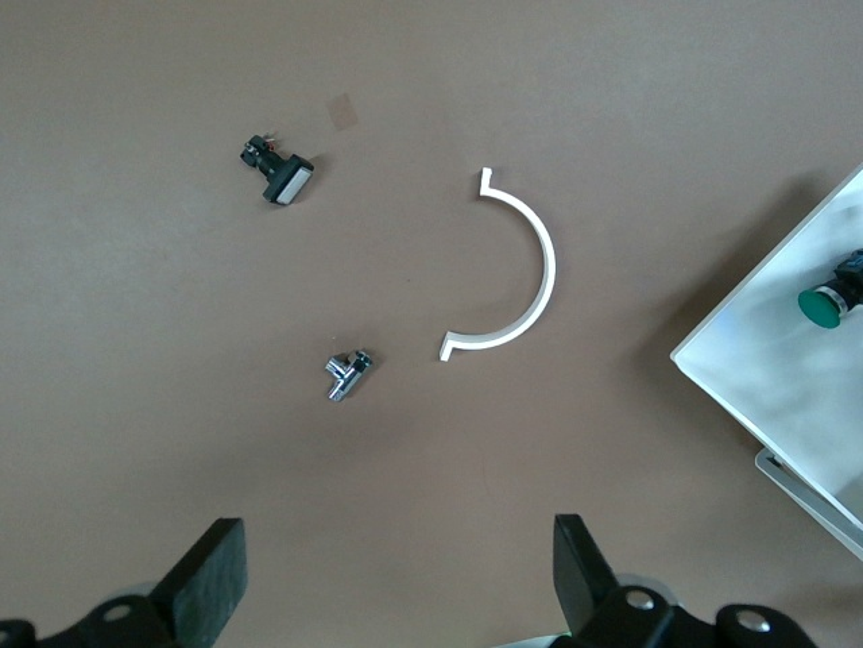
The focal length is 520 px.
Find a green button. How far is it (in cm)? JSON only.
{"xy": [816, 304], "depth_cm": 43.7}
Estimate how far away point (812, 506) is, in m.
0.514
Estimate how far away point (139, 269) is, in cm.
53.9
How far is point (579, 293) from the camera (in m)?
0.533
